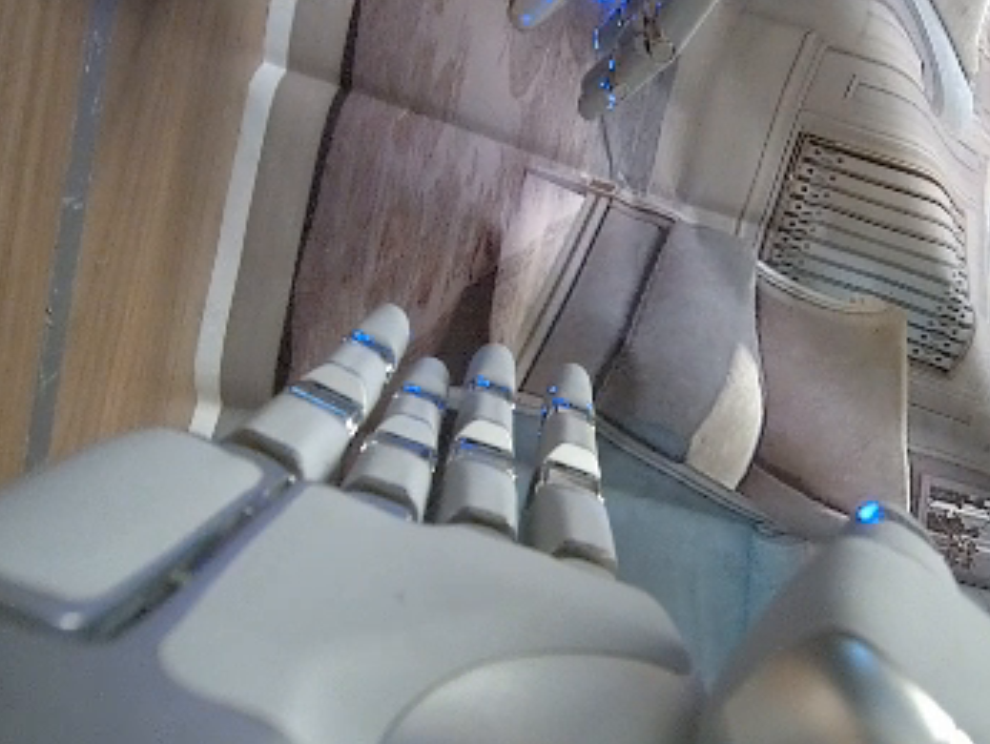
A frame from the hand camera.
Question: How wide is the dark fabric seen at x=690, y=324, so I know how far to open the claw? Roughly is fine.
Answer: Around 9 centimeters across.

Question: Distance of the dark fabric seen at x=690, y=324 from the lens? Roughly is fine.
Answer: Estimated at 51 centimeters.

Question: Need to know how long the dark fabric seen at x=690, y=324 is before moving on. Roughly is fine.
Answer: Approximately 18 centimeters.

